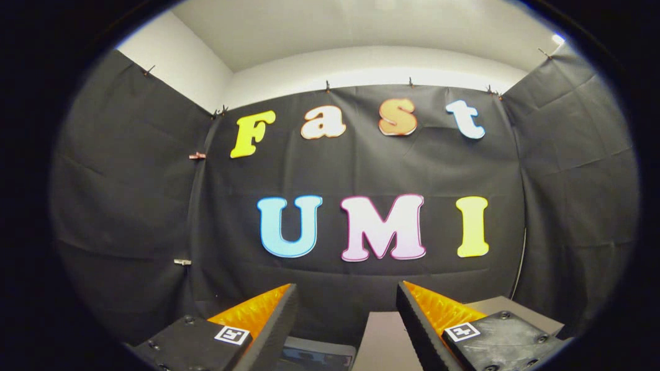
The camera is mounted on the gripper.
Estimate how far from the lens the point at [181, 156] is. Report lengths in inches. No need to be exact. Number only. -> 40
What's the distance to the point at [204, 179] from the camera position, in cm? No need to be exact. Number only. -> 112
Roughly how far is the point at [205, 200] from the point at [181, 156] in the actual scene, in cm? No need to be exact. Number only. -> 36
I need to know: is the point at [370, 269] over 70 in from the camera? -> No.
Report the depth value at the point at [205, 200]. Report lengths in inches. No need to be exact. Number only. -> 42
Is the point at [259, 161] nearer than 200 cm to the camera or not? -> Yes.
